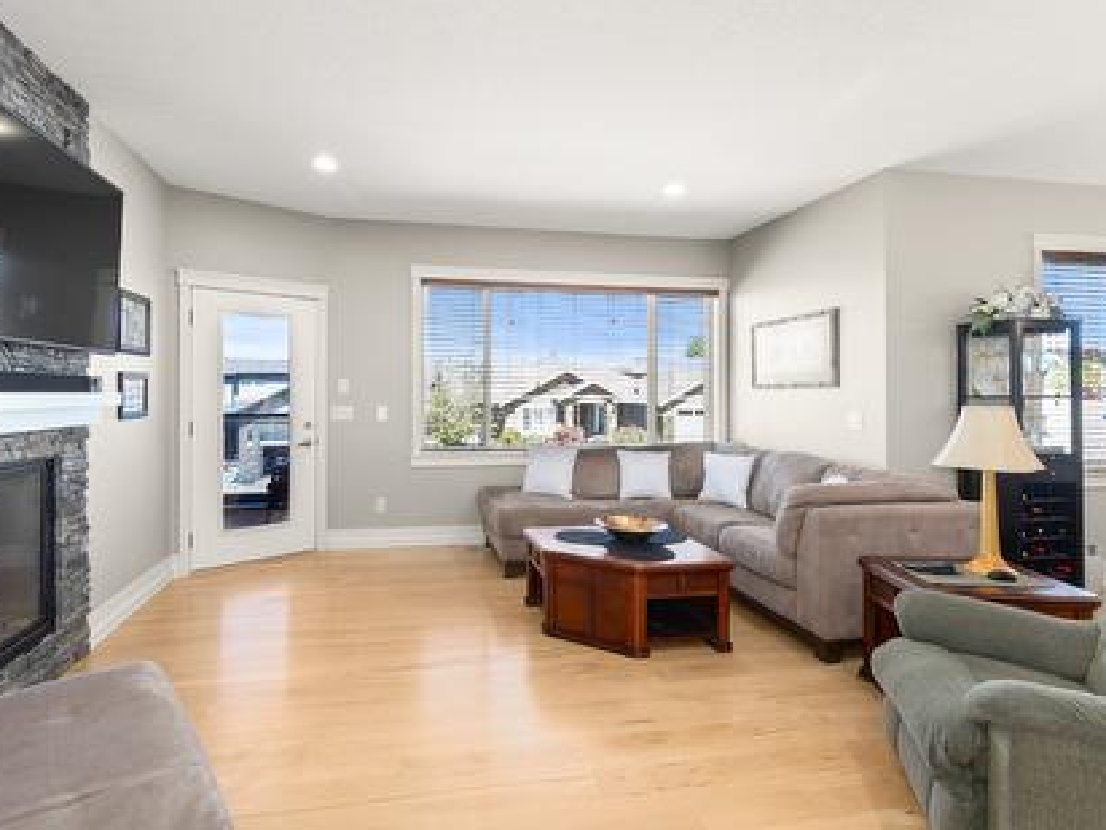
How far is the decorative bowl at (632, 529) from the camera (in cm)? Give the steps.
Edges: (596, 523), (669, 529)
Actual size ≈ 39.4 cm
Size in the image = sqrt((669 - 596)^2 + (529 - 523)^2) = 73 px
Focal length ≈ 630 px
Distance from the camera = focal length * actual size / size in the image = 630 * 39.4 / 73 = 340.0 cm
